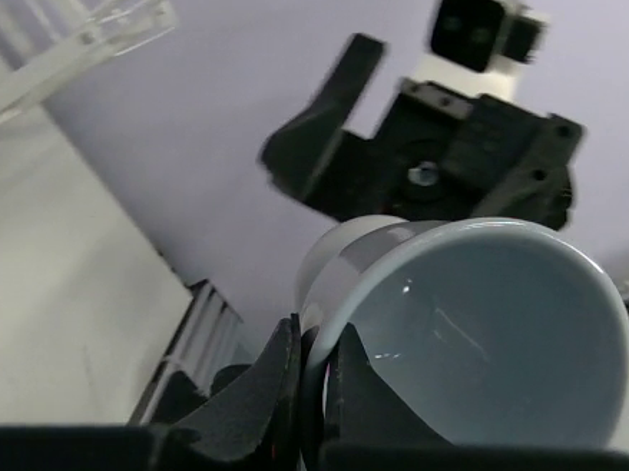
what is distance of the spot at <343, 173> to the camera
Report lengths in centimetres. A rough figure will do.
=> In this image, the depth of the spot at <343, 173> is roughly 32 centimeters.
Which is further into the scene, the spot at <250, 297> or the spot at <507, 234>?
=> Between the spot at <507, 234> and the spot at <250, 297>, the one that lies farther from the camera is the spot at <250, 297>.
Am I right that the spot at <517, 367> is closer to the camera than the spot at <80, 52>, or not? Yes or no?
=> yes
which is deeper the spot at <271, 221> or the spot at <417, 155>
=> Ranking the spot at <271, 221> and the spot at <417, 155> by depth, the farther comes out as the spot at <271, 221>.
